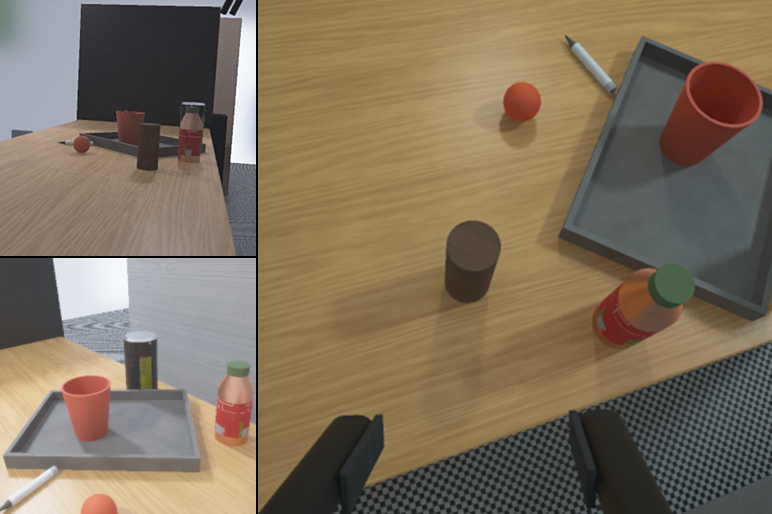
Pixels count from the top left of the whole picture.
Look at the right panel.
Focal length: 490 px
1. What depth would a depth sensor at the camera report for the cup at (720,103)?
20.4 inches.
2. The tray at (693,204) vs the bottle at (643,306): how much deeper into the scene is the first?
6.0 inches.
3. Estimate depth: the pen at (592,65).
22.2 inches.
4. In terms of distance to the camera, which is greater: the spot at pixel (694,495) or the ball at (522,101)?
The spot at pixel (694,495).
